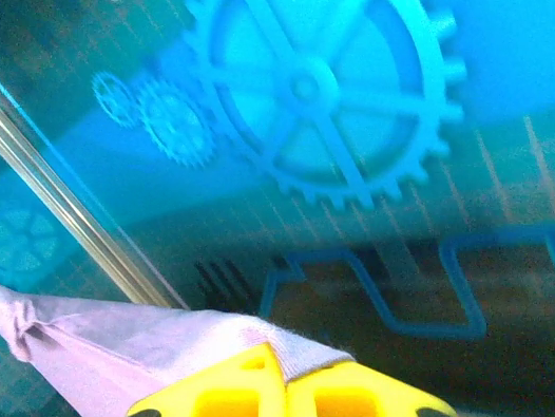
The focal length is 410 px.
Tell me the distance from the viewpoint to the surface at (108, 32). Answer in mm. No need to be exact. 491 mm
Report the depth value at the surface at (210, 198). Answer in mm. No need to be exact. 590 mm
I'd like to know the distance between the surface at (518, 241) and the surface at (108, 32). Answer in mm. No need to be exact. 501 mm
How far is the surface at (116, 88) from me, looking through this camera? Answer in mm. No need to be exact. 546 mm
